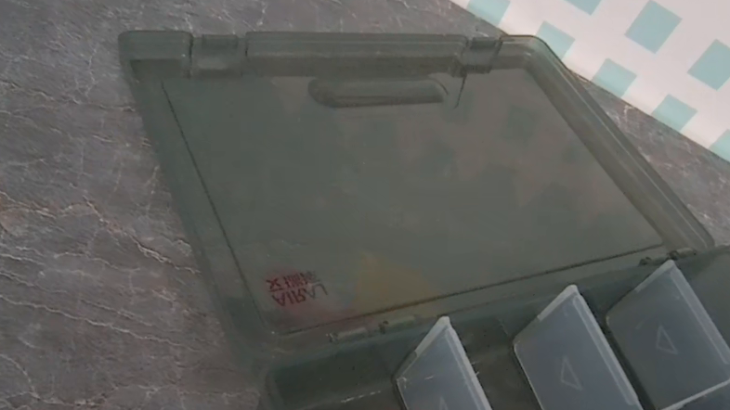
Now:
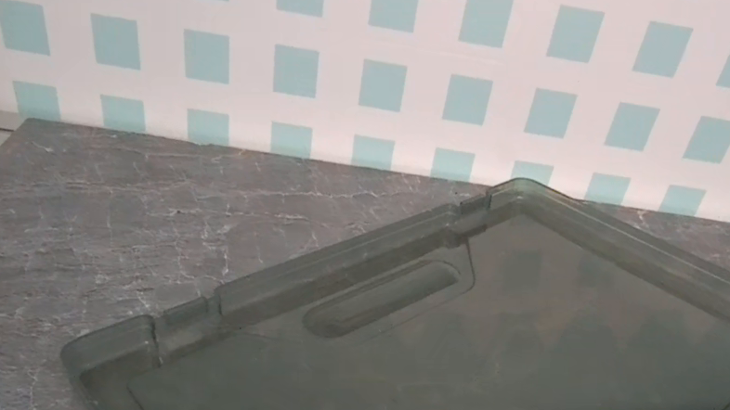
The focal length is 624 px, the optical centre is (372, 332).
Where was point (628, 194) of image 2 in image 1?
[629, 89]
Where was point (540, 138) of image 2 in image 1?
[570, 8]
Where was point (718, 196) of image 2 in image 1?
[705, 120]
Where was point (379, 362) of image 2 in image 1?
[356, 138]
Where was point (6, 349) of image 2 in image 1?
[76, 20]
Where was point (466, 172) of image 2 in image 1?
[498, 16]
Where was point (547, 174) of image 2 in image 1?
[566, 45]
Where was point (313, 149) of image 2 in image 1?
out of view
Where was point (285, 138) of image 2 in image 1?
out of view
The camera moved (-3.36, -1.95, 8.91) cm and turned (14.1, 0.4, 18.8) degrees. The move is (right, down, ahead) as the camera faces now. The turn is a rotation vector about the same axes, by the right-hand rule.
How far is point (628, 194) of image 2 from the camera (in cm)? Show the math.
In image 1: (629, 89)
Lens distortion: small, but non-square pixels can throw off triangulation
Depth ≈ 47.9 cm
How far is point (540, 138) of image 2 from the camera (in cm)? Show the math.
In image 1: (570, 8)
Lens distortion: small, but non-square pixels can throw off triangulation
Depth ≈ 45.4 cm
